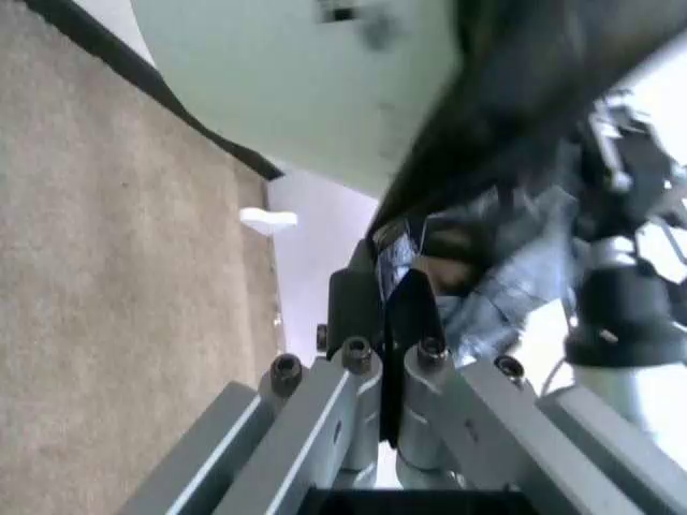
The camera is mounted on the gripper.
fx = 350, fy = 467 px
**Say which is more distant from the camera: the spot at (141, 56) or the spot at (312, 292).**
The spot at (312, 292).

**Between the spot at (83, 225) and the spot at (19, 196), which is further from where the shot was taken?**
The spot at (83, 225).

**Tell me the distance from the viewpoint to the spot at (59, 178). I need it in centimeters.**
Roughly 48.4 centimeters.

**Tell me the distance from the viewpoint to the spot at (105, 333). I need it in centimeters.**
Roughly 50.6 centimeters.

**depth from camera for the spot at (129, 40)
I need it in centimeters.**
Roughly 56.2 centimeters.

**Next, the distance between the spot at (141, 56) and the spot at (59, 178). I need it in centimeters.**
Roughly 21.5 centimeters.

